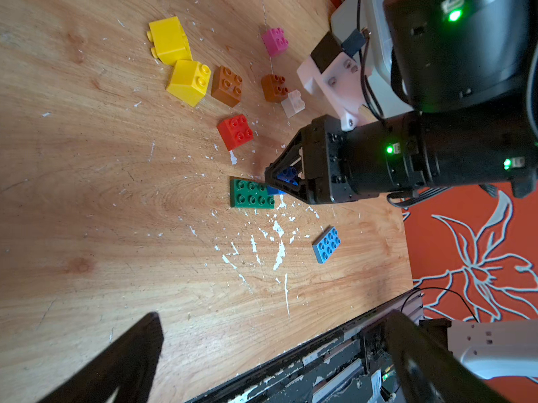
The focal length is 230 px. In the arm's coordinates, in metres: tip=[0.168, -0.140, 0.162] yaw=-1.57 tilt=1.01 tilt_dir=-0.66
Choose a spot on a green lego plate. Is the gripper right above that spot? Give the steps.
Green lego plate: at (249, 196)
Spot straight below the gripper: (153, 290)
Gap right in the image ~ 0.094 m
Gap up in the image ~ 0.095 m
Image right, in the arm's axes = (cos(yaw), sin(yaw)) = (cos(-1.57), sin(-1.57)) = (0.001, -1.000)
Image up, in the arm's axes = (-sin(yaw), cos(yaw)) = (1.000, 0.001)
Move = gap right * image right + gap up * image up = 0.094 * (0.001, -1.000) + 0.095 * (1.000, 0.001) = (0.095, -0.094) m
Goal = tip + move = (0.168, -0.140) + (0.095, -0.094) = (0.263, -0.234) m
Length of the move = sqrt(0.095**2 + (-0.094)**2) = 0.134 m
Lined up (within 0.02 m)? 0.134 >= 0.02, so no
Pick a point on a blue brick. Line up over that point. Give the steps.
Blue brick: at (328, 242)
Spot straight below the gripper: (153, 290)
Gap right in the image ~ 0.259 m
Gap up in the image ~ 0.051 m
Image right, in the arm's axes = (cos(yaw), sin(yaw)) = (cos(-1.57), sin(-1.57)) = (0.001, -1.000)
Image up, in the arm's axes = (-sin(yaw), cos(yaw)) = (1.000, 0.001)
Move = gap right * image right + gap up * image up = 0.259 * (0.001, -1.000) + 0.051 * (1.000, 0.001) = (0.051, -0.259) m
Goal = tip + move = (0.168, -0.140) + (0.051, -0.259) = (0.219, -0.399) m
Length of the move = sqrt(0.051**2 + (-0.259)**2) = 0.264 m
Lined up before moving (within 0.02 m)? 0.264 >= 0.02, so no
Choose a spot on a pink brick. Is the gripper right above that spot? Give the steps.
Pink brick: at (276, 44)
Spot straight below the gripper: (153, 290)
Gap right in the image ~ 0.131 m
Gap up in the image ~ 0.334 m
Image right, in the arm's axes = (cos(yaw), sin(yaw)) = (cos(-1.57), sin(-1.57)) = (0.001, -1.000)
Image up, in the arm's axes = (-sin(yaw), cos(yaw)) = (1.000, 0.001)
Move = gap right * image right + gap up * image up = 0.131 * (0.001, -1.000) + 0.334 * (1.000, 0.001) = (0.334, -0.131) m
Goal = tip + move = (0.168, -0.140) + (0.334, -0.131) = (0.502, -0.271) m
Length of the move = sqrt(0.334**2 + (-0.131)**2) = 0.359 m
Lined up (within 0.02 m)? 0.359 >= 0.02, so no
